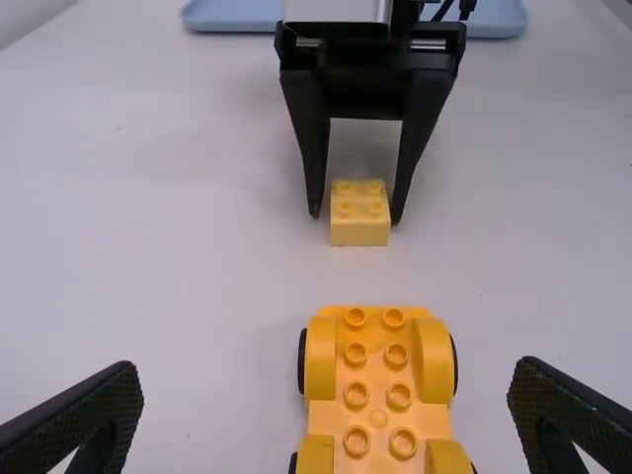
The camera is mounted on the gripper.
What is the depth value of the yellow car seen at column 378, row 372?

14.8 cm

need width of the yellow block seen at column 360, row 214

3.1 cm

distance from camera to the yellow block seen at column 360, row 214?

20.8 cm

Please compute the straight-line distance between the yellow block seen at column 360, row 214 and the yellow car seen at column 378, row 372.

8.9 cm

